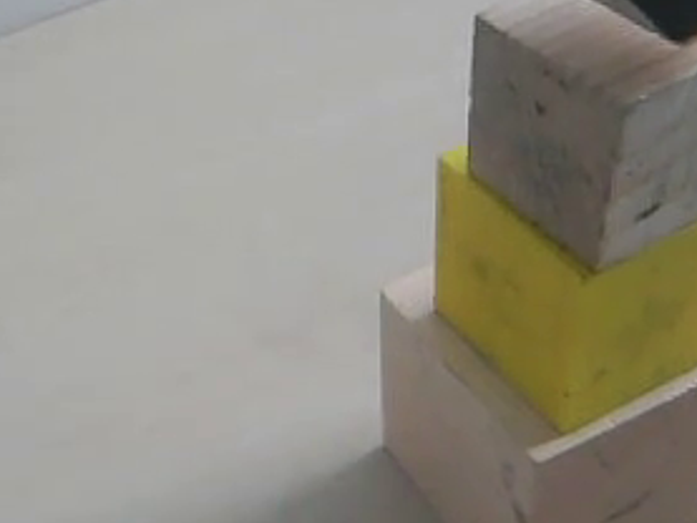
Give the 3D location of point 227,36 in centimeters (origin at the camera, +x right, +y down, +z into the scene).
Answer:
(-6.2, -11.5, 64.0)

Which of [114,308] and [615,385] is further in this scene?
[114,308]

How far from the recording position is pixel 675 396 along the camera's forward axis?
1.172ft

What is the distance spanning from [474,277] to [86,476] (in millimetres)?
171

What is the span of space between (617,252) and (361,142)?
279mm

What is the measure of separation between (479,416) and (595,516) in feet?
0.163

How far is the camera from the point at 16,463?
17.37 inches

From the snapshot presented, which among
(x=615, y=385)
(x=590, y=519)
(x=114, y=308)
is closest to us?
(x=615, y=385)

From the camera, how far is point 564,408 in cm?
33.9

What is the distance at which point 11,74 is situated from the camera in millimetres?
623

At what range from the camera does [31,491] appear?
43.2cm

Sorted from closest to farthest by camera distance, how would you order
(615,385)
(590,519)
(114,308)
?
1. (615,385)
2. (590,519)
3. (114,308)

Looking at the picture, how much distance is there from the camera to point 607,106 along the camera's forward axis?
0.277 metres

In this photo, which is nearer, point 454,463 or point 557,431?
point 557,431

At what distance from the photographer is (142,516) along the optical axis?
0.423 meters

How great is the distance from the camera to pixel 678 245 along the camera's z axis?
31.7 cm

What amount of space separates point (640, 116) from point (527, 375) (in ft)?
0.312

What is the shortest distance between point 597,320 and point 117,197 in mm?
287

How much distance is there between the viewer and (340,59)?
0.621 m

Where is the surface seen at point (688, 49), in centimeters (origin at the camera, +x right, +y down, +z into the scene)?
(7.3, -4.6, 28.5)

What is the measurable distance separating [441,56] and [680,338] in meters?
0.299

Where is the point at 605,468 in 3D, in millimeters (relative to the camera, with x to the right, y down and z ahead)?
(72, 59, 362)

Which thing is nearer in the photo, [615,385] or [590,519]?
[615,385]
